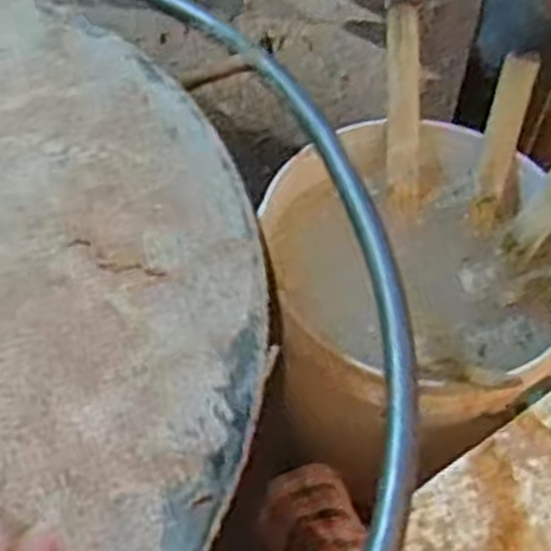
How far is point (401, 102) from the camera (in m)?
0.815
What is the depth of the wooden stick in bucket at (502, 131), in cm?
81.9
